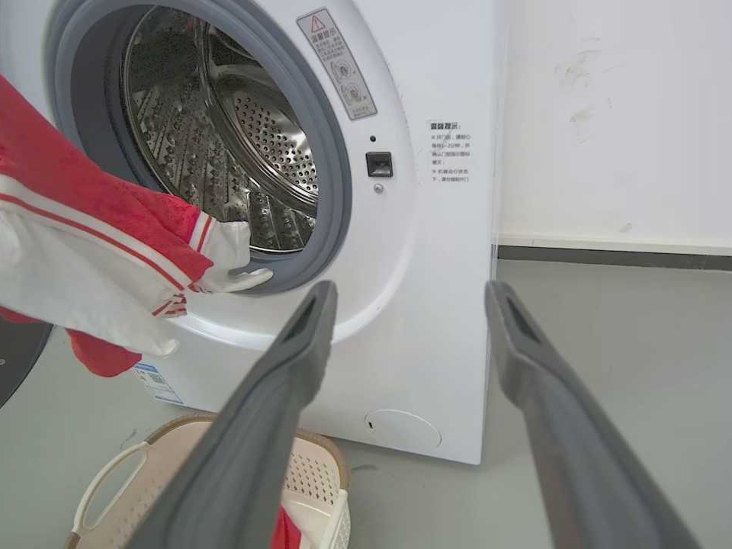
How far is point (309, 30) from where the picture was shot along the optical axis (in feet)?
0.940

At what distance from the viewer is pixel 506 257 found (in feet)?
3.279

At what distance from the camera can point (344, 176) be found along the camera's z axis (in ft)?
1.159

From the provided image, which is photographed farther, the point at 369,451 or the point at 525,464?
the point at 369,451

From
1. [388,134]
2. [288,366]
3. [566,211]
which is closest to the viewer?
[288,366]

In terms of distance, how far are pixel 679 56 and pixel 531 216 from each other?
0.423 m

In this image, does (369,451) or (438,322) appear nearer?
(438,322)

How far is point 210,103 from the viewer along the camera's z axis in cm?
75.5

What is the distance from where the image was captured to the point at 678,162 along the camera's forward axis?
714 millimetres

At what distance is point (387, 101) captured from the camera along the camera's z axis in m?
0.296

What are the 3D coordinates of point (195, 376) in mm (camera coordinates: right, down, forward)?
(-279, 168, 647)

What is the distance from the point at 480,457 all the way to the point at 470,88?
1.805 feet

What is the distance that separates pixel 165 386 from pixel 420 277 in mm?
577

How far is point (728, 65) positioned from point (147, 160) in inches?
38.77

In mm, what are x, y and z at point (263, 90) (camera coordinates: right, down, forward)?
(-193, -349, 725)

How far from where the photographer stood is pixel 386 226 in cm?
36.7

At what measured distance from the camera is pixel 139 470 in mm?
527

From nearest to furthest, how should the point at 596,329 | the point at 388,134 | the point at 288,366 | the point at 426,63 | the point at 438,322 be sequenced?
the point at 288,366 → the point at 426,63 → the point at 388,134 → the point at 438,322 → the point at 596,329

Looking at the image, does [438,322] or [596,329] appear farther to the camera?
[596,329]

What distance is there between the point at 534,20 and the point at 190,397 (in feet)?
3.117

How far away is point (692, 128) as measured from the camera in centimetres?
66.8

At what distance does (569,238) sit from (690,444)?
52.1cm

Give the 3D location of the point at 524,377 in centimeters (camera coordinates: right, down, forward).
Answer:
(3.5, 2.3, 8.1)
